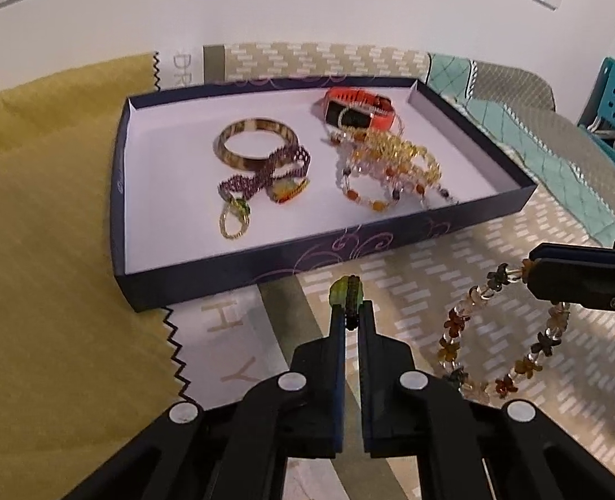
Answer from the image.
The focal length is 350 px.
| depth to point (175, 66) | 29.7 cm |
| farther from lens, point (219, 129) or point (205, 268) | Point (219, 129) |
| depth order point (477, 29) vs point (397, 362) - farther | Point (477, 29) |
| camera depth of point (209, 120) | 27.1 cm |
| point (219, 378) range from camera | 14.8 cm |
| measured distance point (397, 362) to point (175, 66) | 33.8 cm |
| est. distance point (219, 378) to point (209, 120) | 21.2 cm |
